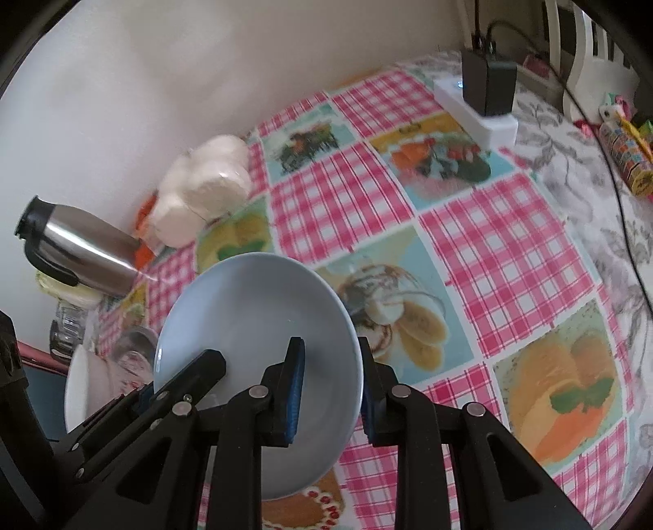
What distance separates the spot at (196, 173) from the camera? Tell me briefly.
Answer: Measured from the camera, the spot at (196, 173) is 9.3in away.
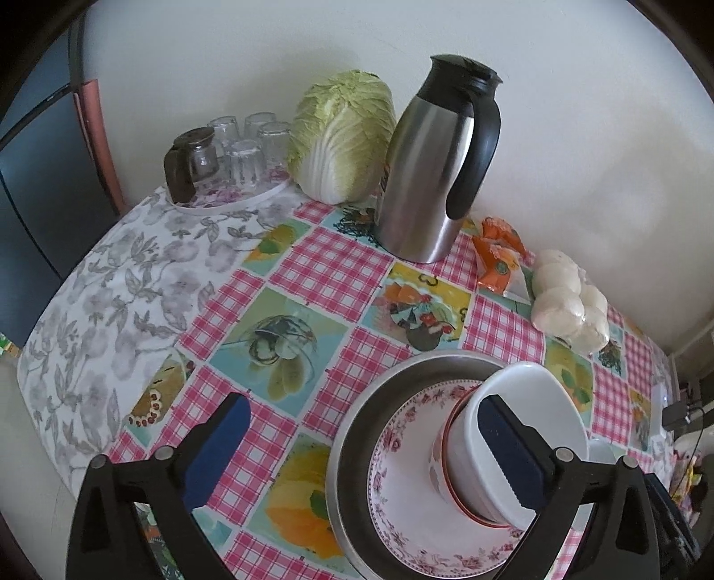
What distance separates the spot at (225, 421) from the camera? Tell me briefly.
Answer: Measured from the camera, the spot at (225, 421) is 3.4in away.
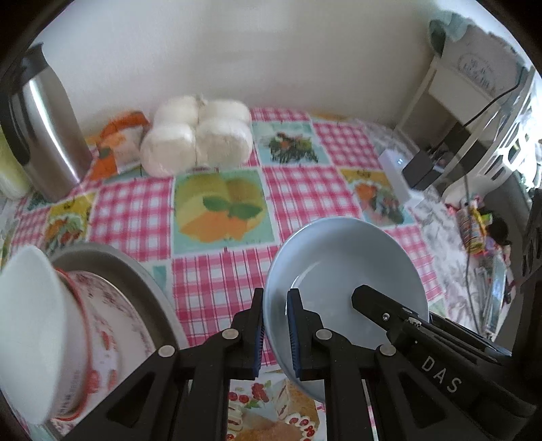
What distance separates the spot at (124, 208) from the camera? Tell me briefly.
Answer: Measured from the camera, the spot at (124, 208) is 8.3in away.
